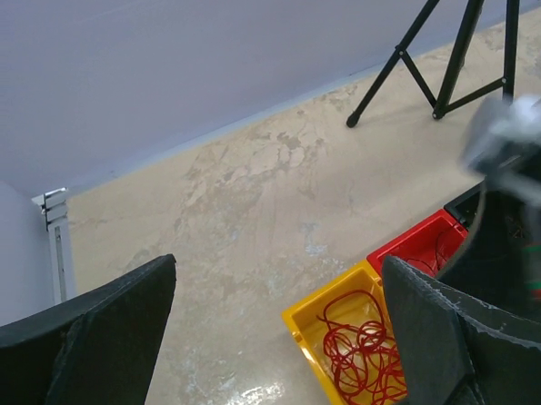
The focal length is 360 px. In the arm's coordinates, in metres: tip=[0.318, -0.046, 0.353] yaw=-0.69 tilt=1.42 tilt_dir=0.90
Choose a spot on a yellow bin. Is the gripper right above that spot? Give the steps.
Yellow bin: at (340, 312)
Where the gripper would land: (317, 363)
Error right in the image ≈ 0.028 m
Error up in the image ≈ 0.070 m
Image right, in the arm's axes = (cos(yaw), sin(yaw)) = (cos(-0.69), sin(-0.69)) = (0.771, -0.637)
Image up, in the arm's axes = (-sin(yaw), cos(yaw)) = (0.637, 0.771)
Move = error right × image right + error up × image up = 0.028 × (0.771, -0.637) + 0.070 × (0.637, 0.771) = (0.066, 0.036) m
Goal = tip + move = (0.318, -0.046) + (0.066, 0.036) = (0.384, -0.010) m
Length of the move = √(0.066² + 0.036²) = 0.075 m
Lined up (within 0.02 m)? 0.075 ≥ 0.02, so no
